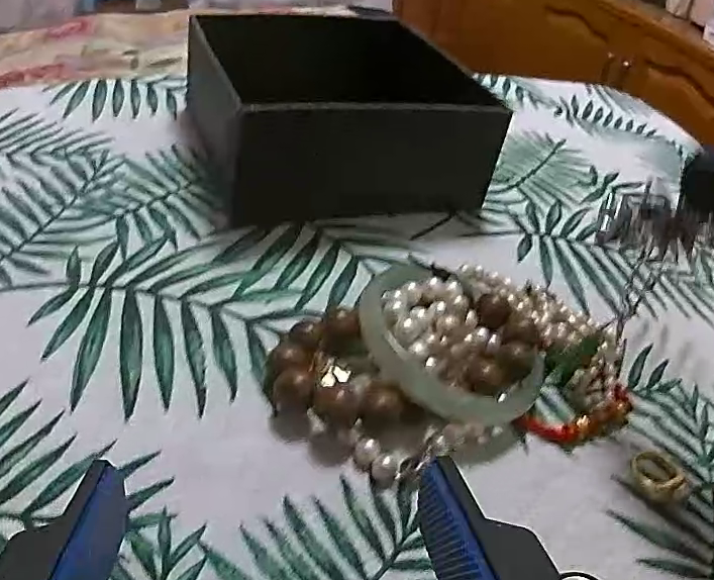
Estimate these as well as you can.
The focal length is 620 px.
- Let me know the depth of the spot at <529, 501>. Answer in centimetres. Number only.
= 18.6
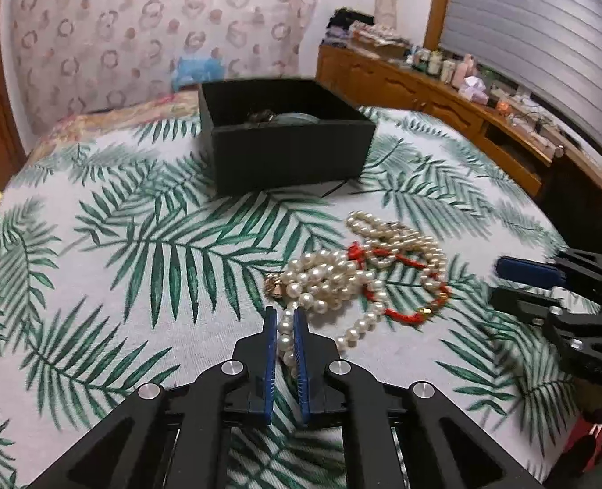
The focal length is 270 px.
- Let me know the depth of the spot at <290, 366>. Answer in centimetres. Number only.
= 12.1
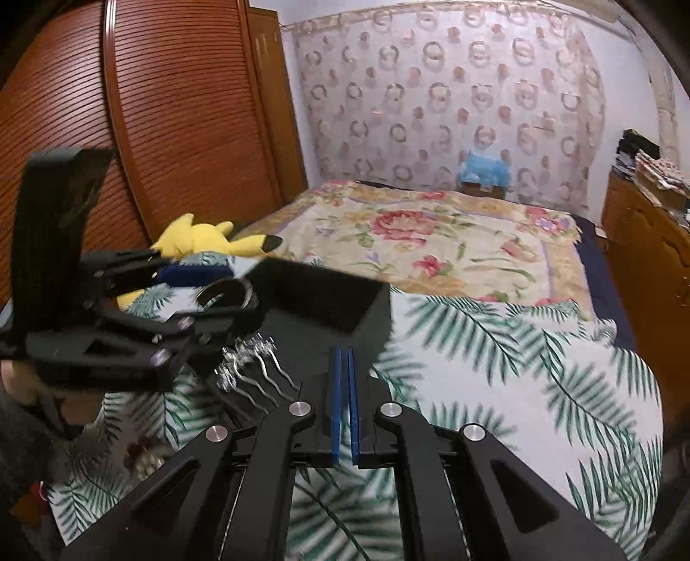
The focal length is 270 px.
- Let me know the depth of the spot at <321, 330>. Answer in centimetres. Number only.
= 23.9
